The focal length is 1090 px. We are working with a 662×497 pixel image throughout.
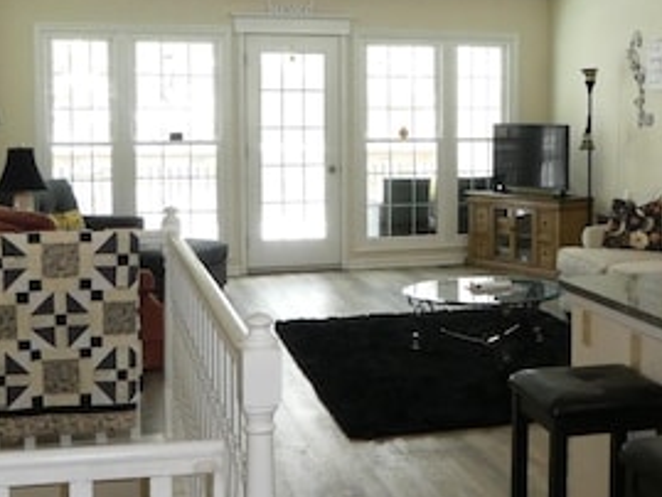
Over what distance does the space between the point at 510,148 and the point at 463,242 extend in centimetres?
108

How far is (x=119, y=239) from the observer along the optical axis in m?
4.26

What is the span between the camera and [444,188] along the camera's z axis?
32.0 ft

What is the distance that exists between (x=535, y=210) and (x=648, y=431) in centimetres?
583

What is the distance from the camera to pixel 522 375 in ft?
10.2

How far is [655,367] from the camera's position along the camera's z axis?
3.03 meters

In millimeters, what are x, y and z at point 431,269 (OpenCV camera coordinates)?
(891, 182, 9573)

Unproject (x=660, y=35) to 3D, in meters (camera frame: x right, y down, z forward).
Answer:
(2.38, -1.54, 7.57)

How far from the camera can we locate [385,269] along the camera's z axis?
31.5 feet

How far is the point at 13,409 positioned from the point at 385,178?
18.5 feet

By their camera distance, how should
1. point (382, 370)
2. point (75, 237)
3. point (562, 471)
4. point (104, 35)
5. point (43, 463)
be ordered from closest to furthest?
point (43, 463) < point (562, 471) < point (75, 237) < point (382, 370) < point (104, 35)

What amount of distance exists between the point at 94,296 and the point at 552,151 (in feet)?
17.8

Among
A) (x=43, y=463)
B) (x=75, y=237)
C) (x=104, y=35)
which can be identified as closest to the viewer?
(x=43, y=463)

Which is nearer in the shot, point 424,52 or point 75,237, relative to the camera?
point 75,237

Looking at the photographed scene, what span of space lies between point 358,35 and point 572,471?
6.47 m

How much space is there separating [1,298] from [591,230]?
14.9ft

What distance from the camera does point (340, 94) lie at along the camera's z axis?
31.0 ft

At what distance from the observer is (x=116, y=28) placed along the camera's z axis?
907 cm

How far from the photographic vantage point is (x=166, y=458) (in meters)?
2.21

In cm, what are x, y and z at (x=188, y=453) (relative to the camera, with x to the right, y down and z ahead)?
(-27, 40, 223)

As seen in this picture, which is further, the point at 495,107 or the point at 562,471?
the point at 495,107

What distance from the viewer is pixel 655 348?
3.03m

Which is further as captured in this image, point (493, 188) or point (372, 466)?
point (493, 188)
